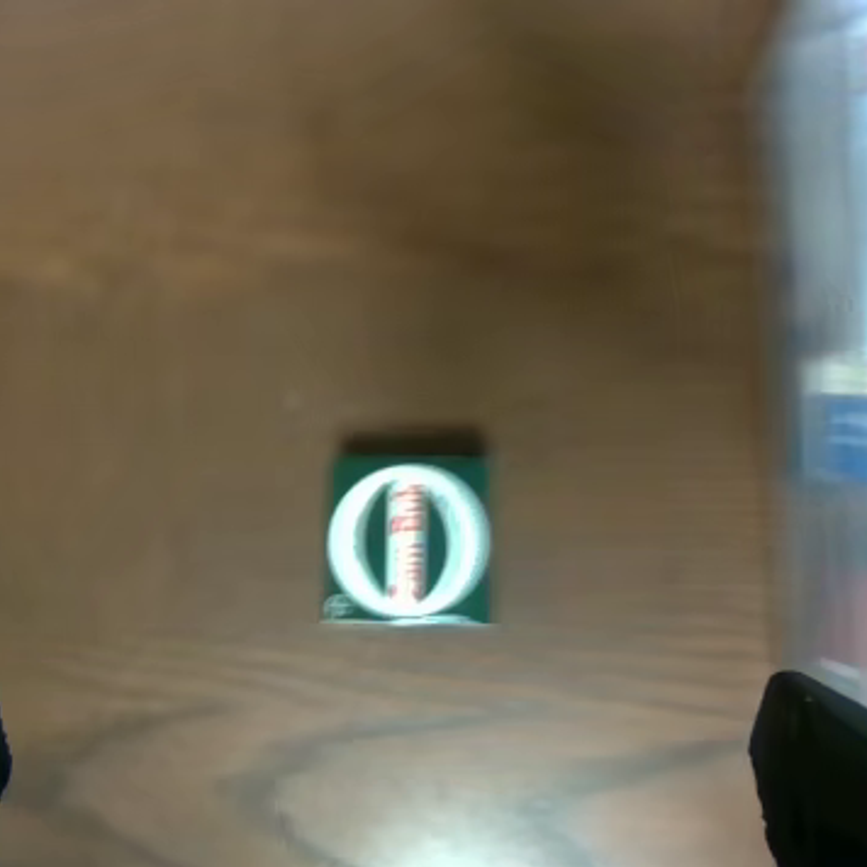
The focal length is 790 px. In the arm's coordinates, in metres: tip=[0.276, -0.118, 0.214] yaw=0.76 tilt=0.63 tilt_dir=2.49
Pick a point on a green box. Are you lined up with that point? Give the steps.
Green box: at (410, 539)
Where the gripper would land, going straight down: (418, 619)
Error right in the picture ≈ -0.003 m
Error up in the picture ≈ 0.029 m
Picture right, in the arm's axes = (cos(yaw), sin(yaw)) = (cos(0.76), sin(0.76)) = (0.725, 0.689)
Picture up, in the arm's axes = (-sin(yaw), cos(yaw)) = (-0.689, 0.725)
Move = error right * picture right + error up * picture up = -0.003 * (0.725, 0.689) + 0.029 * (-0.689, 0.725) = (-0.022, 0.019) m
Target = tip + move = (0.276, -0.118) + (-0.022, 0.019) = (0.254, -0.099) m
Distance to move = sqrt((-0.022)^2 + 0.019^2) = 0.029 m
Lined up (within 0.02 m)? 0.029 >= 0.02, so no
